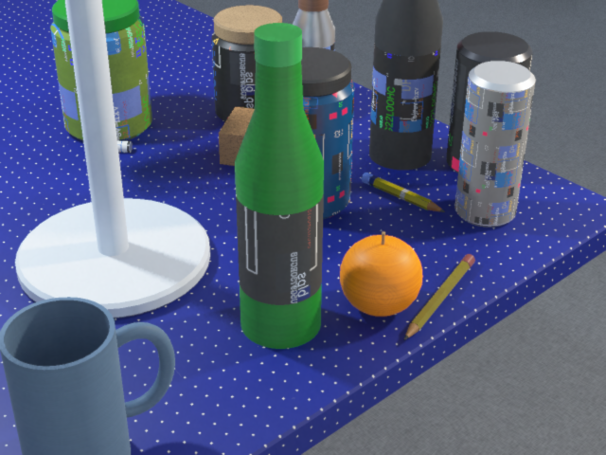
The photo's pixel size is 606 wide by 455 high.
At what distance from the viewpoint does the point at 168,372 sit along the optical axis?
2.068 ft

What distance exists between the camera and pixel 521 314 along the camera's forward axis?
1858mm

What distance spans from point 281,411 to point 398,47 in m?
0.359

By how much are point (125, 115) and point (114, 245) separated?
212 mm

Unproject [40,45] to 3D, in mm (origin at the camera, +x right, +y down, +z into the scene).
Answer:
(-309, -213, 1176)

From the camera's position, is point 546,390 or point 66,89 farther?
point 546,390

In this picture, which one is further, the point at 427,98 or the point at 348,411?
the point at 427,98

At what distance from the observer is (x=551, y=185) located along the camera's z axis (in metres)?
0.917

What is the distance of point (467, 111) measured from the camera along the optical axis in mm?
816

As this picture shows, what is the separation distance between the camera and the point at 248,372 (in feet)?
2.305

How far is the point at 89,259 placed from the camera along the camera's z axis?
0.791 metres

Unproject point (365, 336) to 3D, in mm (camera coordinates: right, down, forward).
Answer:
(46, 80, 735)

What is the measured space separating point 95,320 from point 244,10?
472mm

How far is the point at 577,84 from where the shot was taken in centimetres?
268.3

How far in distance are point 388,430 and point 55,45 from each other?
0.913m

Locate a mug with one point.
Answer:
(81, 388)

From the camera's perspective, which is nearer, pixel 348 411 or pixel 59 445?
pixel 59 445

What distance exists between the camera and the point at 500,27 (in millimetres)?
3011
